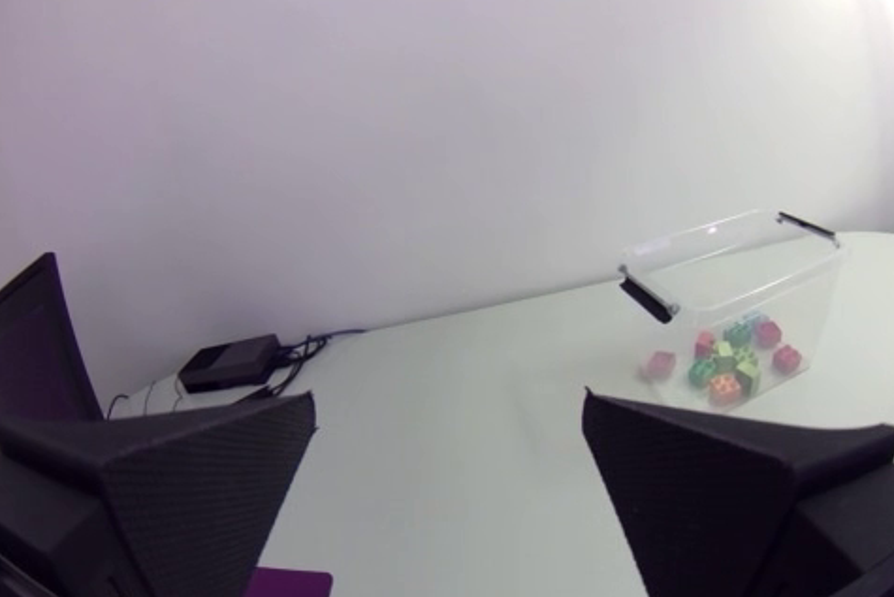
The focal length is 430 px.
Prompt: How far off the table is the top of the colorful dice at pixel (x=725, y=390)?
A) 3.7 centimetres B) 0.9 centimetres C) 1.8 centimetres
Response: A)

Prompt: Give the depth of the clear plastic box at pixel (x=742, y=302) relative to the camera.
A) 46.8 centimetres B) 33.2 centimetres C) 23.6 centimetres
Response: B)

